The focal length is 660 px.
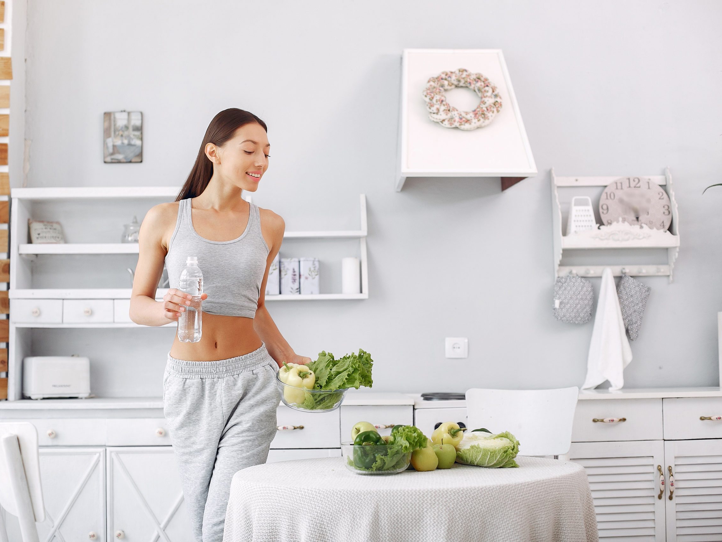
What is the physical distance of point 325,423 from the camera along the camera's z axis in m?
2.80

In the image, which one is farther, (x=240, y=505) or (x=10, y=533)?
(x=10, y=533)

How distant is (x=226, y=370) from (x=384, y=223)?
1.75 m

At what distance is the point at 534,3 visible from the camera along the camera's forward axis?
345 cm

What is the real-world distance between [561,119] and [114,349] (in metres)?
2.56

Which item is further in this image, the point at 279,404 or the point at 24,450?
the point at 279,404

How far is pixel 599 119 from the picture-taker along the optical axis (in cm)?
344

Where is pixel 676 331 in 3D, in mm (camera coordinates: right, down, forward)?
(1601, 308, 3383)

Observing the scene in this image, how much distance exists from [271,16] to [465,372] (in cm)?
206

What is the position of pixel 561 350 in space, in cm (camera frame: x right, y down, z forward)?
(101, 40, 334)

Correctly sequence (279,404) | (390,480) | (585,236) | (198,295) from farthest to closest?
(585,236) > (279,404) > (198,295) > (390,480)

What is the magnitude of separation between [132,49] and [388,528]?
9.60ft

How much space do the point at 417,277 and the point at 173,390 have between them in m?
1.80

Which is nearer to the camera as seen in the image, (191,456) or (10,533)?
(191,456)

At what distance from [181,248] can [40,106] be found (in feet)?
6.84

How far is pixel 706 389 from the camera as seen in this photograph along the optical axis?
123 inches

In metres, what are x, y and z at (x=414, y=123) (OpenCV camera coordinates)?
(0.24, -0.68, 3.04)

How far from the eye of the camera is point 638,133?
345 centimetres

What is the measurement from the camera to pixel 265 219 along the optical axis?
1.95 metres

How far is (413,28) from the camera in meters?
3.40

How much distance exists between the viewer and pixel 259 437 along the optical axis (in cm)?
173

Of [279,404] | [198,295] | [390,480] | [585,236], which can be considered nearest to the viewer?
[390,480]

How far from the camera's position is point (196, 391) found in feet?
5.63
